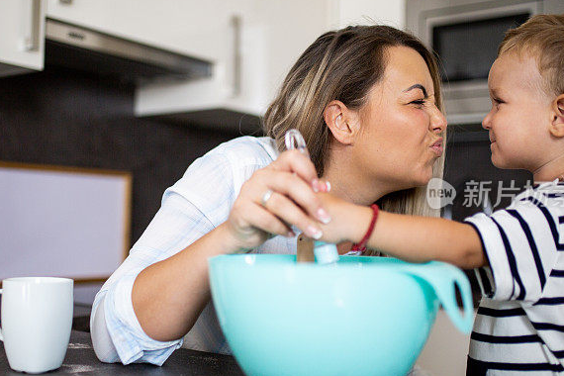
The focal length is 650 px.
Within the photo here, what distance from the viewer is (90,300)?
82.0 inches

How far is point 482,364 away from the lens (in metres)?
0.92

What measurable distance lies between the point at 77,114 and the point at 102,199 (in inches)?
11.4

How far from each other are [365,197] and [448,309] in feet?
2.28

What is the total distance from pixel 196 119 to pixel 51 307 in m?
1.65

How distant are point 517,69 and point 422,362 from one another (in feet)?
4.24

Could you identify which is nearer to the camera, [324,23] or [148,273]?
[148,273]

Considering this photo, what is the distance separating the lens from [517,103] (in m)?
1.07

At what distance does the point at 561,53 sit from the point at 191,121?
1.56 metres

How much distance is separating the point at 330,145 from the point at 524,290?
0.51 m

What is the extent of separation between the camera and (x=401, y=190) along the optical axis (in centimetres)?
132

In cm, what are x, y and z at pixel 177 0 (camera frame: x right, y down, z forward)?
(-30, -54, 187)

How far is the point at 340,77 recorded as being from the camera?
1170 millimetres

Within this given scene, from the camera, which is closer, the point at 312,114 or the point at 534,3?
the point at 312,114

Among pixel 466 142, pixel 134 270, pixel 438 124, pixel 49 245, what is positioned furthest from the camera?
pixel 466 142

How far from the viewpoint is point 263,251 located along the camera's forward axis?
1106mm

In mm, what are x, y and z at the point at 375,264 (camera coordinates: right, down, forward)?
(106, 87, 740)

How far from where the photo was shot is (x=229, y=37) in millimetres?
2059

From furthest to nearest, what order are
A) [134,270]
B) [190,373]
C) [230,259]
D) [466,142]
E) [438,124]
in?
[466,142] → [438,124] → [134,270] → [190,373] → [230,259]

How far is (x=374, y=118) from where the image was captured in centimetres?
116

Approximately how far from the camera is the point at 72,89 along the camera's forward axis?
2.02 meters

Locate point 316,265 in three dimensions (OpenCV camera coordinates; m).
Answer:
(0.03, 0.07, 0.58)

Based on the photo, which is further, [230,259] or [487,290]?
[487,290]
